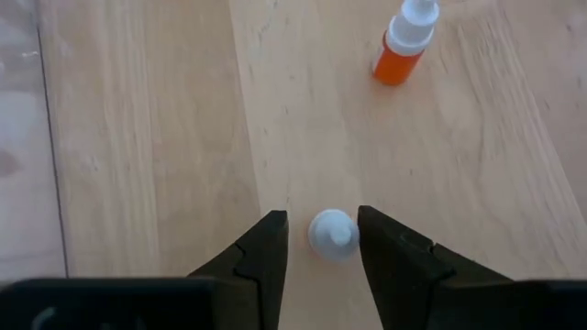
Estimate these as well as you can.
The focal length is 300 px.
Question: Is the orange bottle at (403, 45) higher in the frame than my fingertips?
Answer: Yes.

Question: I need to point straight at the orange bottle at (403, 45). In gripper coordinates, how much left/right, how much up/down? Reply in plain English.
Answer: Go 3.3 cm right and 6.0 cm up.

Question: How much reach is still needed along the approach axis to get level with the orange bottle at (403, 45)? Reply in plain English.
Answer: Something like 3.3 cm.

